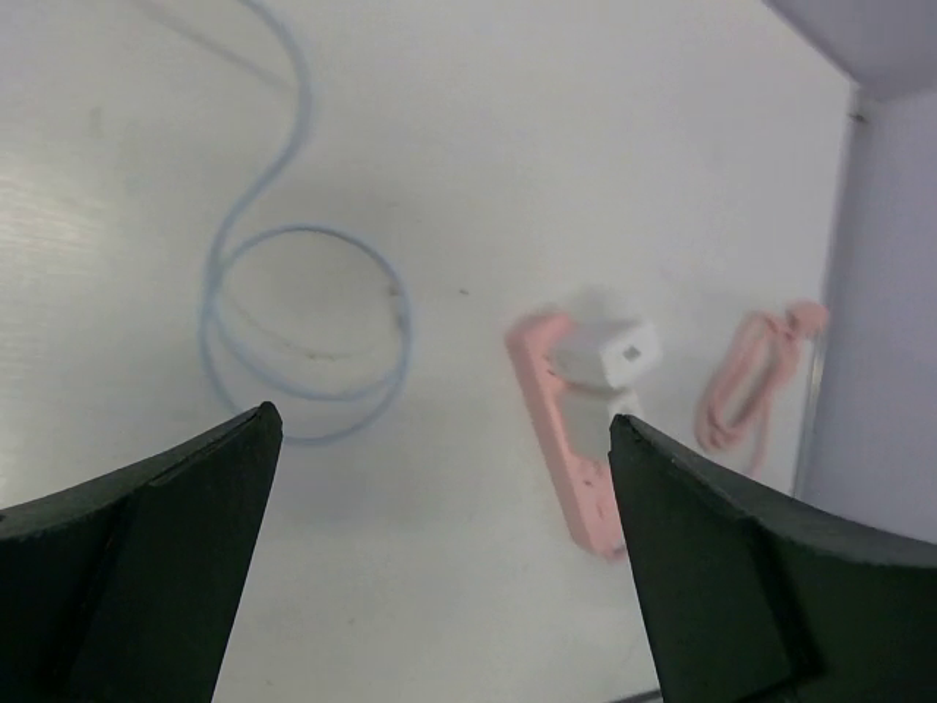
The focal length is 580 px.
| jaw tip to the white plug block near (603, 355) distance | 10 inches |
